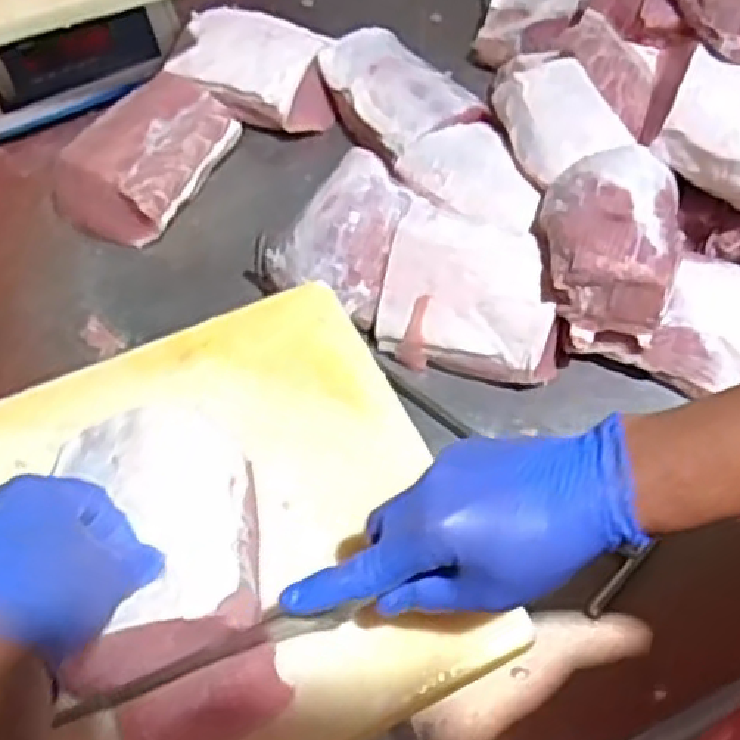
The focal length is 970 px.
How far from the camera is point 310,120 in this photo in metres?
0.979

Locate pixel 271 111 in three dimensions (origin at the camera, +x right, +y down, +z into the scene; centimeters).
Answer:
(-9.3, -25.7, 96.9)

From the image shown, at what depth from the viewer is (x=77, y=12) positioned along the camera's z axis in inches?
34.13

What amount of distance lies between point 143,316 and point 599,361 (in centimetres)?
40.0

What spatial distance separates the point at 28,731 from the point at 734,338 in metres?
0.608

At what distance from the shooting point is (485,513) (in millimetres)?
465

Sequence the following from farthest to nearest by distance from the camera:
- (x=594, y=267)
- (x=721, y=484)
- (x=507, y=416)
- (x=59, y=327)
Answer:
(x=59, y=327) → (x=507, y=416) → (x=594, y=267) → (x=721, y=484)

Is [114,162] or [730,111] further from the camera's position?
[114,162]

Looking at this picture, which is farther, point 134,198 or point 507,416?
point 134,198

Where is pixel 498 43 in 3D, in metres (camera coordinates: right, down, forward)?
(0.140, -0.347, 1.011)

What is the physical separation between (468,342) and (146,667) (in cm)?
37.8

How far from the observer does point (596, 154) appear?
0.831m

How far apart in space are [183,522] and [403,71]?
0.577 meters

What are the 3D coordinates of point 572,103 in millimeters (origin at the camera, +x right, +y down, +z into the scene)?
(187, -243, 863)

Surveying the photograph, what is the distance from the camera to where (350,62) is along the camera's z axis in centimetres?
97.8

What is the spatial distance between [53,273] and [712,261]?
1.948 ft

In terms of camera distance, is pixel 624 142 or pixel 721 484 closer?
pixel 721 484

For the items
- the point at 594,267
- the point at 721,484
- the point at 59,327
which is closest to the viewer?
the point at 721,484

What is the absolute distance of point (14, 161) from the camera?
0.991 metres

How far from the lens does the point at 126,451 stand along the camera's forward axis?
571 mm

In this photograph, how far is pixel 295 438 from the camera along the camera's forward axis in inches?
24.71

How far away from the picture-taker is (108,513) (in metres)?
0.513

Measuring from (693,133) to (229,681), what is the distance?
1.840 feet
